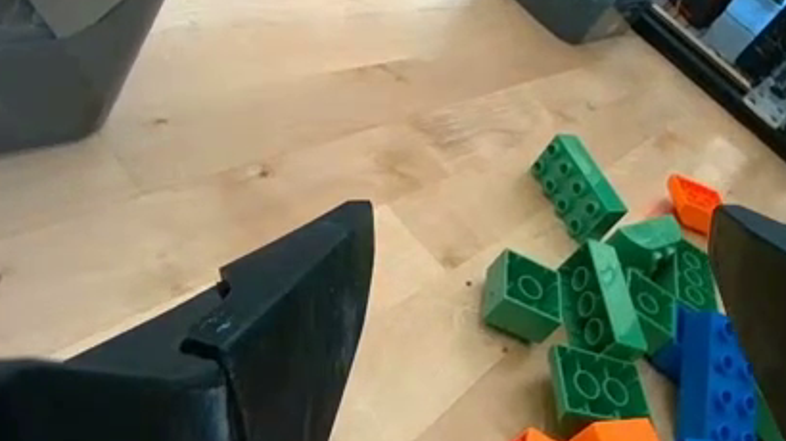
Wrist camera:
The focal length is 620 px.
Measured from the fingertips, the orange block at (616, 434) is 6.9 in away.
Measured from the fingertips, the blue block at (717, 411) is 9.5 in away.
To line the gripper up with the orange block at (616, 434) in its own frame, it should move 1.7 in right and 5.6 in down.
